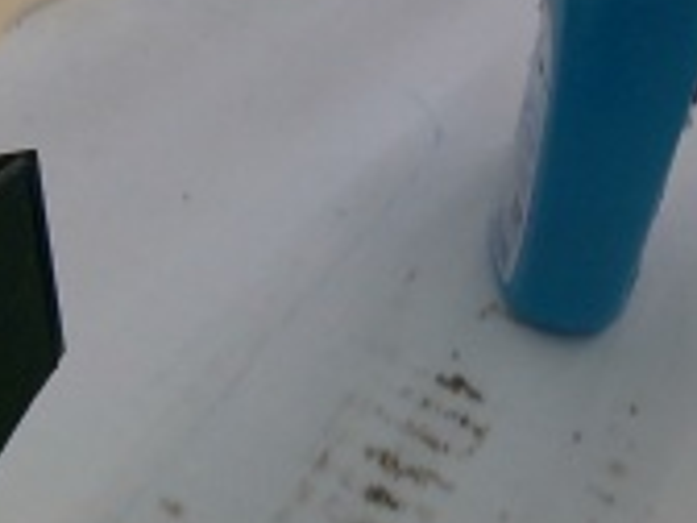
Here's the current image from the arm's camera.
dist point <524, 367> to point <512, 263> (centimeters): 3
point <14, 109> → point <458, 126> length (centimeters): 19
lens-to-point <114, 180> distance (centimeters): 36
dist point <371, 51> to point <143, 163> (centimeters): 12
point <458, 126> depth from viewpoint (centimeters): 38
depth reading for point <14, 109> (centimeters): 38
